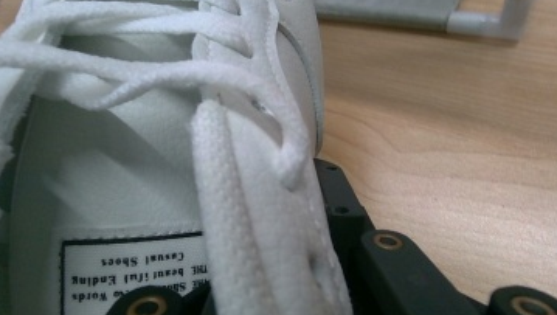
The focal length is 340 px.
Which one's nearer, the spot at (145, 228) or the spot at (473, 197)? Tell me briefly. The spot at (145, 228) is the nearer one.
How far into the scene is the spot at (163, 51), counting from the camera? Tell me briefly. Close to 9.0 centimetres.
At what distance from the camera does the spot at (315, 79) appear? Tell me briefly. 11.2 centimetres from the camera.
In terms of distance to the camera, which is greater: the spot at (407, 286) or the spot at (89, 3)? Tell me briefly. the spot at (89, 3)
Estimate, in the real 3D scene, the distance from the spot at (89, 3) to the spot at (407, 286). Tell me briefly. Roughly 9.8 centimetres in a straight line.
